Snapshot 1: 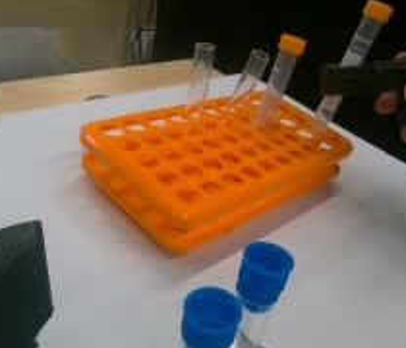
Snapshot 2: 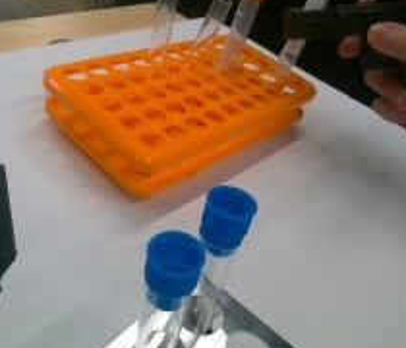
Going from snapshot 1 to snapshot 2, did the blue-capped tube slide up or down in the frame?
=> Up.
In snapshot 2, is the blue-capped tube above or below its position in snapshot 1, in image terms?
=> Above.
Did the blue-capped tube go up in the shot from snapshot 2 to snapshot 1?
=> No.
